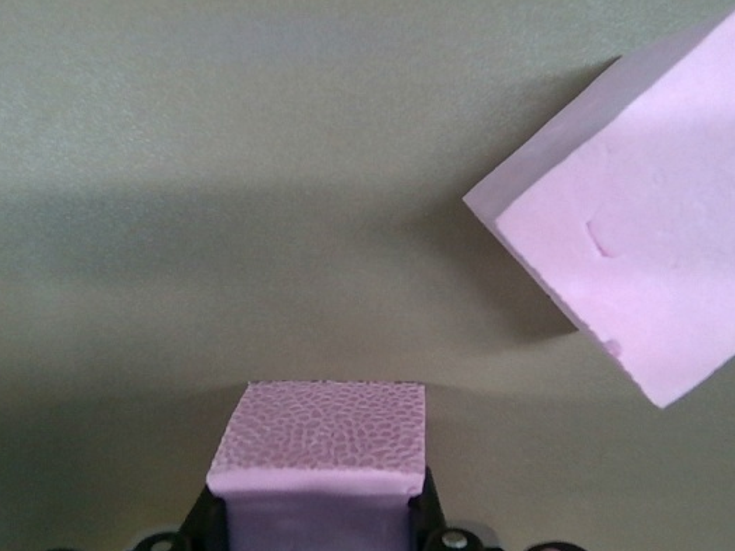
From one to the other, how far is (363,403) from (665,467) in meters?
0.110

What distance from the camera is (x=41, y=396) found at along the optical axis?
0.193 m

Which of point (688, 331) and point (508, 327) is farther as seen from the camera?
point (508, 327)

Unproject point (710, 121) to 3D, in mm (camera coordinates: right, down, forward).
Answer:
(67, -30, 107)

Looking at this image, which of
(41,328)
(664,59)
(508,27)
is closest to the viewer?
(664,59)

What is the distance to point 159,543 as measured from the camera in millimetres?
112

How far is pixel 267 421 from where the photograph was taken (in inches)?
6.24

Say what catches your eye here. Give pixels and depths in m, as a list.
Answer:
- loose pink block (664,283): 0.115 m

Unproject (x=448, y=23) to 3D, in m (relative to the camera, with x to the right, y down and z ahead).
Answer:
(0.023, -0.074, 0.160)

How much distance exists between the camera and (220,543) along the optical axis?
0.130 metres

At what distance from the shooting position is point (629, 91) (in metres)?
0.118

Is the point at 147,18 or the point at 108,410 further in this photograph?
the point at 108,410

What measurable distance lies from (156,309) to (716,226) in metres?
0.162

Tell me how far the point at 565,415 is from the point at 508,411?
0.020 meters

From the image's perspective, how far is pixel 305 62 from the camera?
0.165 metres

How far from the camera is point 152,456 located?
196mm

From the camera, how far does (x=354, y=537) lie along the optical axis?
5.21 inches

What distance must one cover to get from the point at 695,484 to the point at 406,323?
118 mm
